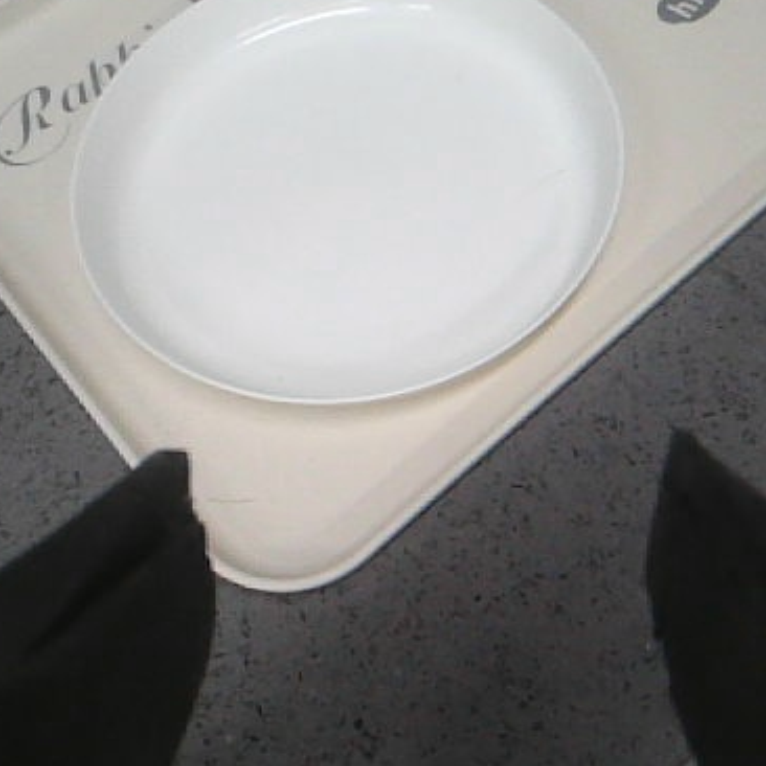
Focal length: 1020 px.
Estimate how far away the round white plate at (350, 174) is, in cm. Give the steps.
Physical size ≈ 18.2 cm
Opposite edges: (74, 178), (620, 178)
Apparent size = 620 − 74 = 546 px
Depth = focal length × physical size ÷ apparent size = 1020 × 18.2 ÷ 546 = 34.0 cm
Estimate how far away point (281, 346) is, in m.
0.326
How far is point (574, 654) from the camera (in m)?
0.274
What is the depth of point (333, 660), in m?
0.278
